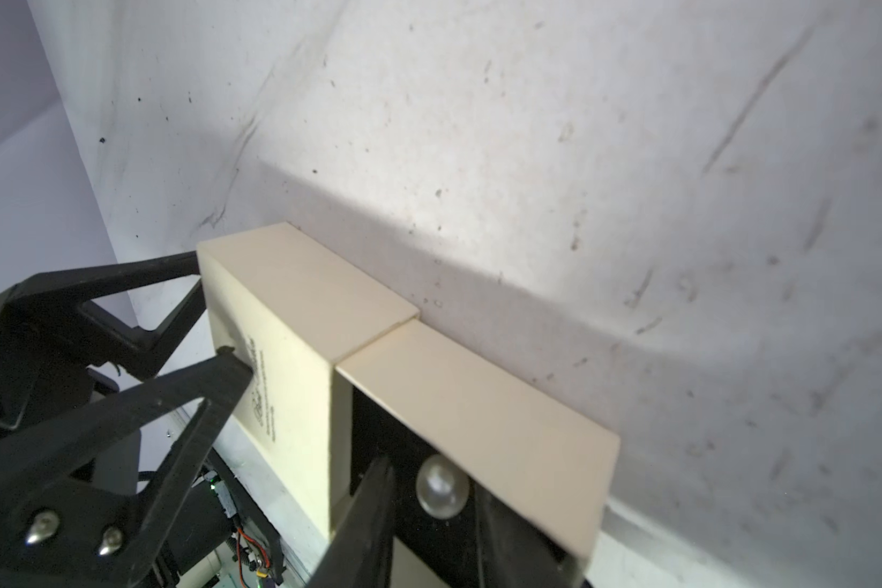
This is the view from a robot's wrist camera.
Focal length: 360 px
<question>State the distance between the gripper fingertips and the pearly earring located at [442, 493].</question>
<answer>The distance separating the pearly earring located at [442, 493] from the fingertips is 8 millimetres.</answer>
